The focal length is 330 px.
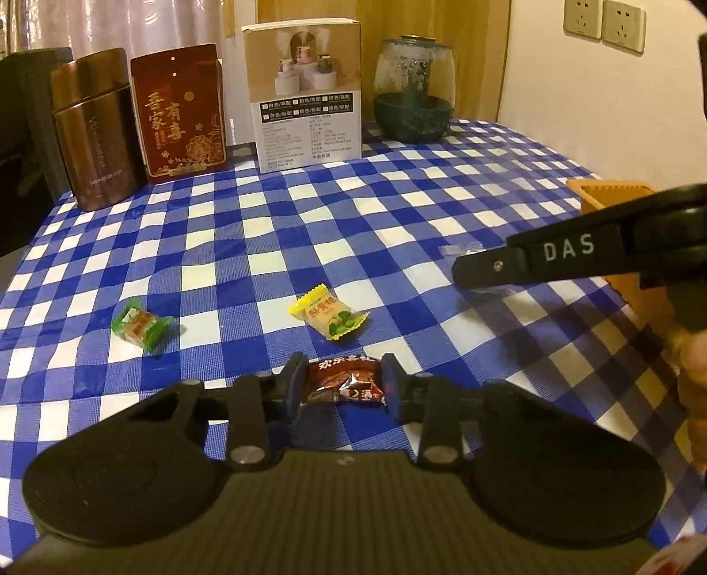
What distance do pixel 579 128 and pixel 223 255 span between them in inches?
24.24

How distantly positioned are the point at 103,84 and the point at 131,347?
1.034 feet

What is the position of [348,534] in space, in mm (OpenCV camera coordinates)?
(1, 40, 40)

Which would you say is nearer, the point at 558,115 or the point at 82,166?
the point at 82,166

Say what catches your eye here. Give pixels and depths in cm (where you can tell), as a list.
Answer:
- glass jar (413, 89)
- white carton (305, 93): 33.5 cm
- red gift box (181, 111): 32.1 cm
- yellow-wrapped candy (329, 316): 19.7 cm
- brown flask (95, 133): 27.6 cm
- blue-and-white checked tablecloth (398, 212): 30.9 cm

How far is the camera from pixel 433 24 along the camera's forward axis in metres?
0.440

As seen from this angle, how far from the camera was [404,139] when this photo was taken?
45.8cm

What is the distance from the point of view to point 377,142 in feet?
1.498

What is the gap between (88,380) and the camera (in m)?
0.156

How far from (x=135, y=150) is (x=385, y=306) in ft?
1.199

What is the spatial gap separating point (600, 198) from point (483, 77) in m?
0.452

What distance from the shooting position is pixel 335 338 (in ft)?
0.618

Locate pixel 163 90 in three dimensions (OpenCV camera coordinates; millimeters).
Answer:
(-210, -220, 296)

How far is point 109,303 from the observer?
21.0cm

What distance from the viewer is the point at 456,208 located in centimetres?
31.9

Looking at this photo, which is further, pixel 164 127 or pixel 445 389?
pixel 164 127

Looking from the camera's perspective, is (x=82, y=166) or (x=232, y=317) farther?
(x=82, y=166)

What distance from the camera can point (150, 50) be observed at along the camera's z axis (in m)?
0.847
